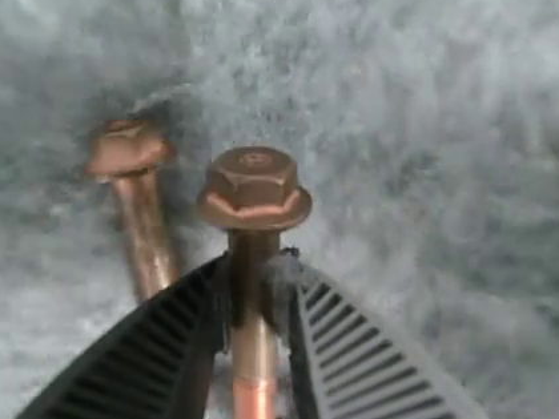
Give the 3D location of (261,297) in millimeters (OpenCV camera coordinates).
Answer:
(-4, 17, 120)

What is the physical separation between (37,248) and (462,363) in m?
0.107

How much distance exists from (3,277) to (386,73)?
0.103m

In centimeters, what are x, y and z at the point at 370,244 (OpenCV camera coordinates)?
(2.2, 0.8, 14.3)

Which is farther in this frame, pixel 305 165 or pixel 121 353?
pixel 305 165

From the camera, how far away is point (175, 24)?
12.5 cm

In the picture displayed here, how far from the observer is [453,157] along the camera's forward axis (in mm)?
135

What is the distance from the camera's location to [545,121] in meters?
0.131

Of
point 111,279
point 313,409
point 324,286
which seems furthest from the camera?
point 111,279

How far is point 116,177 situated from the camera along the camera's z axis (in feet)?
0.417

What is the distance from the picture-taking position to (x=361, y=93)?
0.131 metres

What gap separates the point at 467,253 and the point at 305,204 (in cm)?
5.2

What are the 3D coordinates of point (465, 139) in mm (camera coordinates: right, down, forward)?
(41, -16, 133)

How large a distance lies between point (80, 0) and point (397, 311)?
0.332 feet

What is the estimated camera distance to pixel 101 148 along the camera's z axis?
125 millimetres

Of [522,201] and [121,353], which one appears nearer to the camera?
[121,353]

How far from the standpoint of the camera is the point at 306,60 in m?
0.128

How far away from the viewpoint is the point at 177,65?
5.06 inches

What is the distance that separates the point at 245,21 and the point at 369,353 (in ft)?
0.235

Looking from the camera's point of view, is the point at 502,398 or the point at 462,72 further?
the point at 502,398

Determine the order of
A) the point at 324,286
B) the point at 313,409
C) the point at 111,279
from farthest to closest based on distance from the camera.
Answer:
1. the point at 111,279
2. the point at 324,286
3. the point at 313,409

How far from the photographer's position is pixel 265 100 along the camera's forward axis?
13.1cm

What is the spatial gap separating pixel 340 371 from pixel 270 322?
30 mm
